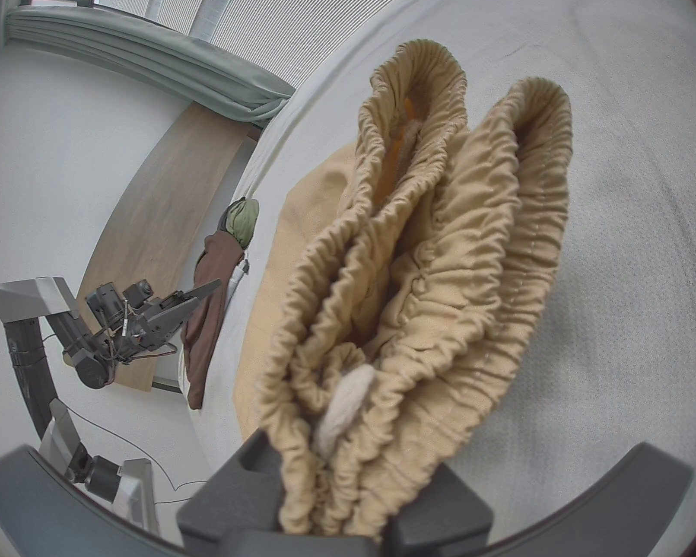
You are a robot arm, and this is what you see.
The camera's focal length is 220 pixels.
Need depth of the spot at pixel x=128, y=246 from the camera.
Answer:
Around 65.3 centimeters.
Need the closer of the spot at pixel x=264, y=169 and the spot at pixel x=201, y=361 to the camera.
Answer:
The spot at pixel x=201, y=361.
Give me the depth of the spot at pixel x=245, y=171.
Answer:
Around 91.0 centimeters.
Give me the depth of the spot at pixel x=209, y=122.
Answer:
Around 93.4 centimeters.
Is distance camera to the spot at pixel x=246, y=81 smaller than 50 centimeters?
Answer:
Nope.
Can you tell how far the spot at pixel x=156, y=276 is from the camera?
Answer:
Around 71.7 centimeters.
